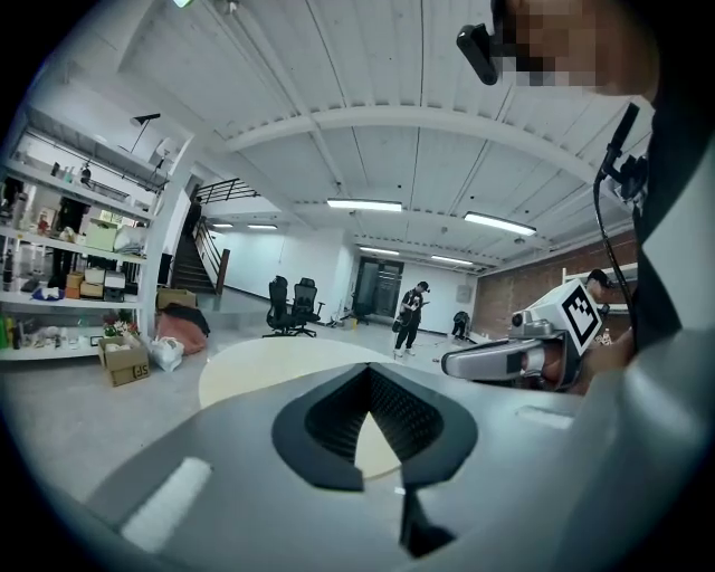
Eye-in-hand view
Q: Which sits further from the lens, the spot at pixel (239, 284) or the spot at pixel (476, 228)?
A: The farther one is the spot at pixel (239, 284).
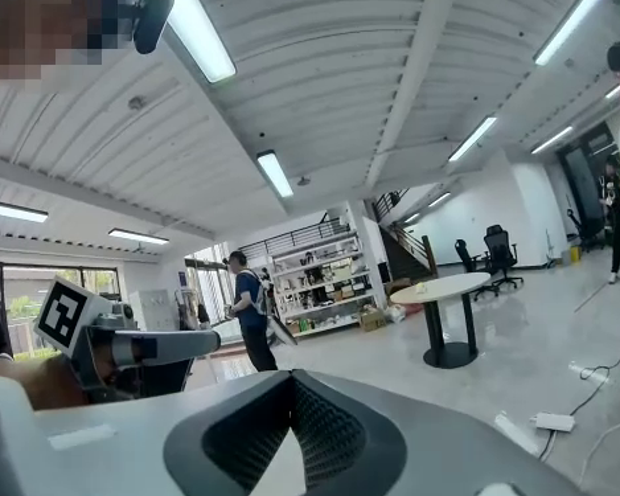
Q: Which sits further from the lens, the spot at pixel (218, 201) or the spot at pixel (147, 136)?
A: The farther one is the spot at pixel (218, 201).
